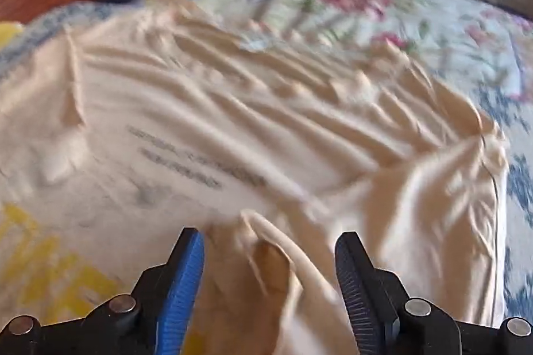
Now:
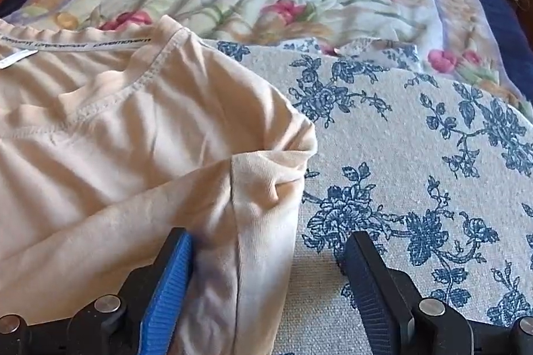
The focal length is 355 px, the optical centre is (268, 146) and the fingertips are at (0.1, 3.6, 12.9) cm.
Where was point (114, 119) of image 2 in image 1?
[377, 106]
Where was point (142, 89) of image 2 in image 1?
[386, 89]
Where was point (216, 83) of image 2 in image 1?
[444, 98]
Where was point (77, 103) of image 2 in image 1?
[345, 90]
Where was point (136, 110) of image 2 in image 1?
[394, 103]
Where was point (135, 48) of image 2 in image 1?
[369, 60]
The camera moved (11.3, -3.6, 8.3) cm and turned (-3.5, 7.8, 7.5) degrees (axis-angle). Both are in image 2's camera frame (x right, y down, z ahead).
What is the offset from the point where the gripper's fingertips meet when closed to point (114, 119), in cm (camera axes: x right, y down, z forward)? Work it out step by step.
Same point in image 1: (377, 106)
Lens distortion: too large to triangulate
Depth by eye ≈ 15.8 cm
Right of the camera ≈ -7.4 cm
Down from the camera ≈ -1.3 cm
Offset = (right, down, depth) − fingertips = (-7.4, -1.3, 15.8) − (0.1, 3.6, 12.9) = (-7.5, -4.9, 2.9) cm
Between the fingers? no
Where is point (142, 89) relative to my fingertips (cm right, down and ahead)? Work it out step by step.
Same point in image 1: (386, 89)
Lens distortion: too large to triangulate
Depth by eye ≈ 17.1 cm
Right of the camera ≈ -6.4 cm
Down from the camera ≈ -2.9 cm
Offset = (right, down, depth) − fingertips = (-6.4, -2.9, 17.1) − (0.1, 3.6, 12.9) = (-6.5, -6.5, 4.2) cm
Between the fingers? no
